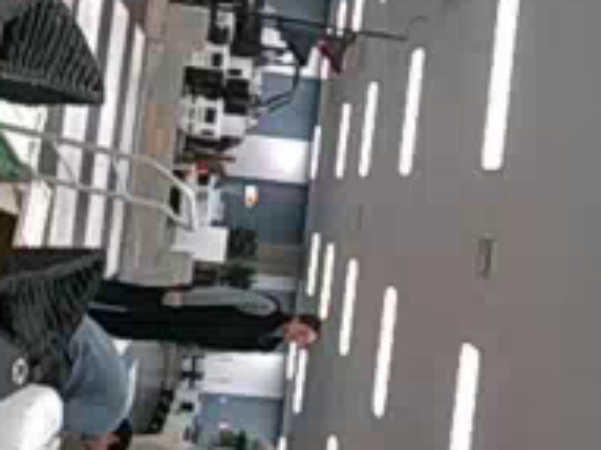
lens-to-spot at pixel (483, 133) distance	4.78 meters.
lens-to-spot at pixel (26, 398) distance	2.41 meters.
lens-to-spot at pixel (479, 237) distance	4.61 meters.
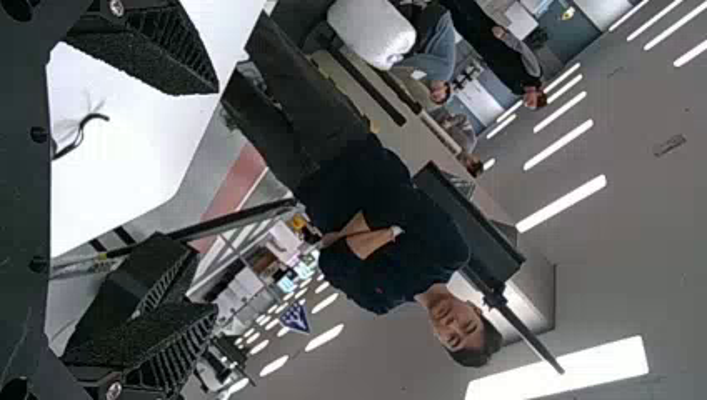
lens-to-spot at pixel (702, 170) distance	2.79 meters.
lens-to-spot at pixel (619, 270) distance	2.58 meters.
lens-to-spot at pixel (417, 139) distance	2.87 meters.
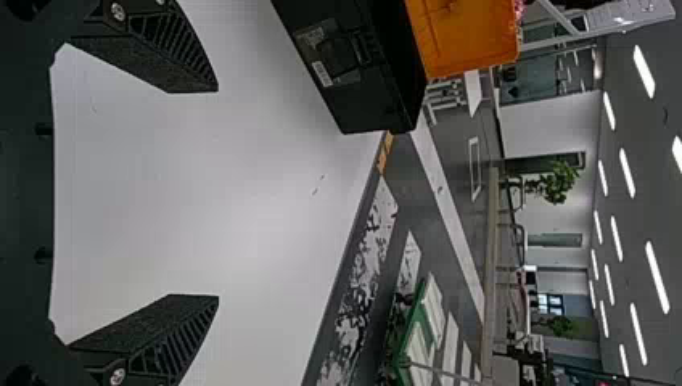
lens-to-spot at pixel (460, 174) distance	5.41 meters.
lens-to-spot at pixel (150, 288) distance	0.34 meters.
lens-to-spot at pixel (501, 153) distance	10.05 meters.
